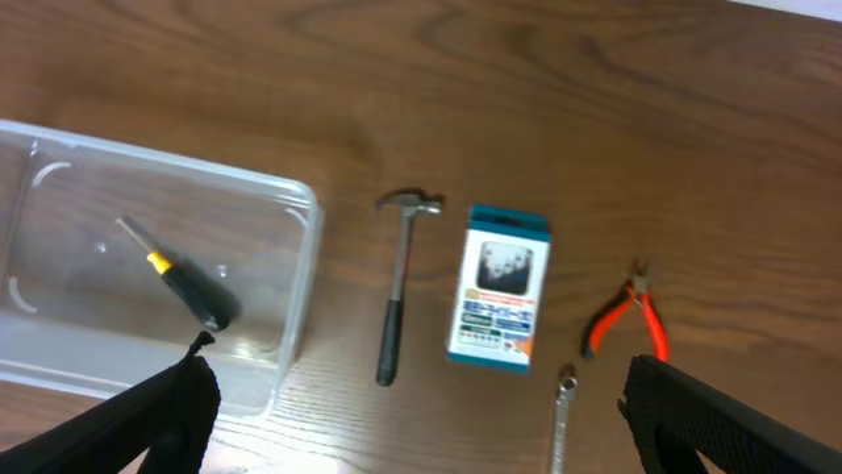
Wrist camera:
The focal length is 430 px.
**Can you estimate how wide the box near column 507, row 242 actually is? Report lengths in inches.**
3.0 inches

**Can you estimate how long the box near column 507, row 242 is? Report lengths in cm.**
14.9 centimeters

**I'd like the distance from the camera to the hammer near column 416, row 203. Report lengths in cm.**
40.4 centimeters

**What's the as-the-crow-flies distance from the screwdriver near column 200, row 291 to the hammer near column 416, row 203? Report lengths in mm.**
218 millimeters

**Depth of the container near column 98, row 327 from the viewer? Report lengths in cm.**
40.8 centimeters

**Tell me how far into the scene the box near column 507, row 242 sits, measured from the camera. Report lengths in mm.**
398 millimeters

